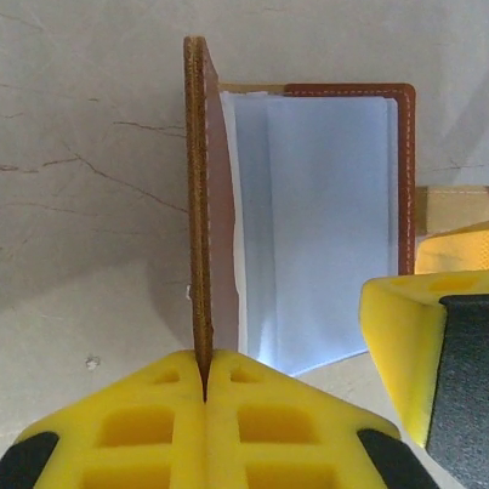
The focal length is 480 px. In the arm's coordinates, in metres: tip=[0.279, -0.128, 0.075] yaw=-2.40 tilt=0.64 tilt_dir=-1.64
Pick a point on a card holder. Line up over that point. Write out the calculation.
Card holder: pixel (312, 222)
Spot straight below the gripper: (111, 311)
Gap right in the picture: about 0.071 m
Gap up in the picture: about 0.024 m
Picture right, in the arm's axes = (cos(yaw), sin(yaw)) = (cos(-2.40), sin(-2.40)) = (-0.737, -0.675)
Picture up, in the arm's axes = (-sin(yaw), cos(yaw)) = (0.675, -0.737)
Move = gap right * picture right + gap up * picture up = 0.071 * (-0.737, -0.675) + 0.024 * (0.675, -0.737) = (-0.036, -0.066) m
Goal = tip + move = (0.279, -0.128) + (-0.036, -0.066) = (0.243, -0.194) m
Length of the move = sqrt((-0.036)^2 + (-0.066)^2) = 0.075 m
Lined up before the move (within 0.02 m)? 0.075 >= 0.02, so no
